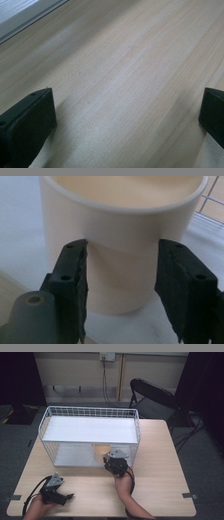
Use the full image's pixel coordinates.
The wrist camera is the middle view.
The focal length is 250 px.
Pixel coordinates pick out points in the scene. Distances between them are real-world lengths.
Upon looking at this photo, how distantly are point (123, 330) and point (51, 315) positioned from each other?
10.1 cm

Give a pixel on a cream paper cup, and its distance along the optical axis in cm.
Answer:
(121,200), 17.9 cm

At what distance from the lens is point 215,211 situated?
0.860 ft

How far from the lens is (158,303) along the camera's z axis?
170mm

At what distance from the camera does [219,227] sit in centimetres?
22.9

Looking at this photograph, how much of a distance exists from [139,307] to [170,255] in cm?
8.3

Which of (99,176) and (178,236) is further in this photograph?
(99,176)

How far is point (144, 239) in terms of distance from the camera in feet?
0.311

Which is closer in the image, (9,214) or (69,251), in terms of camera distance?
(69,251)

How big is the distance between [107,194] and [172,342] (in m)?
0.109

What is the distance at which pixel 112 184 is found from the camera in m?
0.174

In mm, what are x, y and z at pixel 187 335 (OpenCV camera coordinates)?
(24, 24, 81)

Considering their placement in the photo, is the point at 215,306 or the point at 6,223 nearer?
the point at 215,306

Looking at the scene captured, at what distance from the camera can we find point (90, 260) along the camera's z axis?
0.361 feet

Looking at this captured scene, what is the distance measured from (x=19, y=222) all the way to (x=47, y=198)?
123 mm

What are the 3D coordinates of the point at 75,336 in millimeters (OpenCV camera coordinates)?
(-11, 24, 78)

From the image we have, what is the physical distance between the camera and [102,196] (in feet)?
0.585

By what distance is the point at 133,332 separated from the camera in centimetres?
15.6
